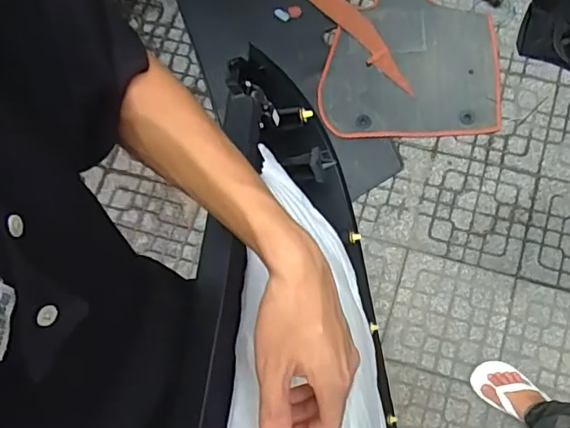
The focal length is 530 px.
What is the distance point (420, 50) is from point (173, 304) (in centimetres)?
136.7

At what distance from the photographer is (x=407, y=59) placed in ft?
5.16

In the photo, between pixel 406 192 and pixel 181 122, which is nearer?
pixel 181 122

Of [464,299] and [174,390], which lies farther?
[464,299]

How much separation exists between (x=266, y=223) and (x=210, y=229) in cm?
8.6

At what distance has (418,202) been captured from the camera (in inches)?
56.56

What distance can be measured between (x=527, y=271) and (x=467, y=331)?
0.748ft

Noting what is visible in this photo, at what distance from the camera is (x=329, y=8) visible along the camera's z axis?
1.66m

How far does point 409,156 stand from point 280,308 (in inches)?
46.82

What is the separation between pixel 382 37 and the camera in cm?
160.2

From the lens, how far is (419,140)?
1.47m

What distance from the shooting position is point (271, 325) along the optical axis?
0.37 meters

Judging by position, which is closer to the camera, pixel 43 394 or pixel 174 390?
pixel 43 394

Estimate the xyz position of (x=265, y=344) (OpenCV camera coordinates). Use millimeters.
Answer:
(-11, 90, 368)

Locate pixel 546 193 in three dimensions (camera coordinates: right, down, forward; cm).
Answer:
(72.5, -5.8, 135.7)

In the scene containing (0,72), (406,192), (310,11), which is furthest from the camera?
(310,11)

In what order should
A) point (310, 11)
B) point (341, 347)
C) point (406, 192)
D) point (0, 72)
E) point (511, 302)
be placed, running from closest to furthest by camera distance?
point (0, 72) < point (341, 347) < point (511, 302) < point (406, 192) < point (310, 11)

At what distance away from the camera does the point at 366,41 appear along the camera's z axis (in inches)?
62.95

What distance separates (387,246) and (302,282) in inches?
42.64

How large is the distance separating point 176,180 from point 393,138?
1152 millimetres

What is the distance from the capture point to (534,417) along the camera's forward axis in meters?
1.10

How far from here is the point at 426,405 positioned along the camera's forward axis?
127.2 centimetres

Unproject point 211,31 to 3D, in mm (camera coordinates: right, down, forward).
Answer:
(-210, -565, 1721)
